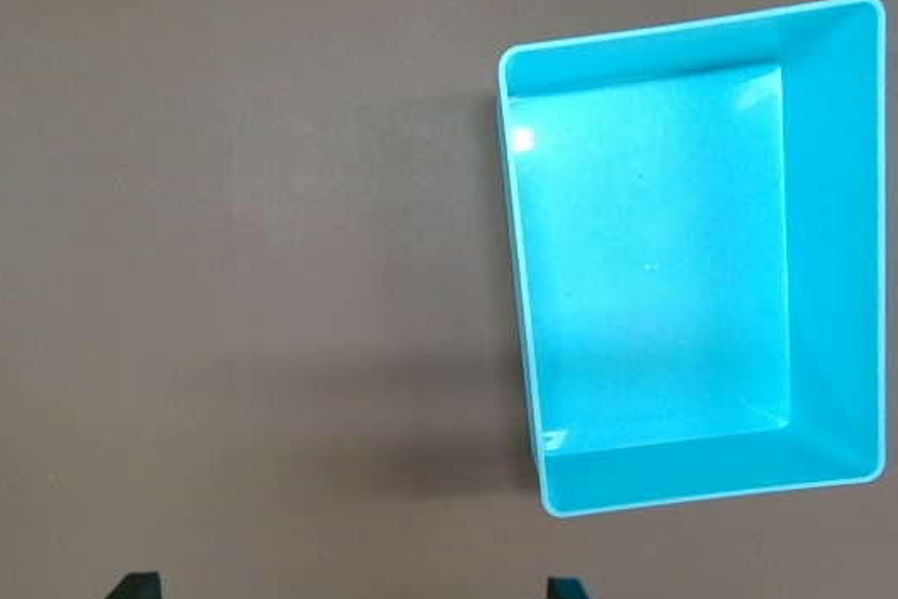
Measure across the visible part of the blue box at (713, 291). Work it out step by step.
Physical span: about 31.6 cm
Edges: (687, 24), (734, 494)
Span in the image = sqrt((734 - 687)^2 + (494 - 24)^2) = 472 px
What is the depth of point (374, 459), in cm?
56.8
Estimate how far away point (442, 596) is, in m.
0.589
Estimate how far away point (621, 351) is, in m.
0.544
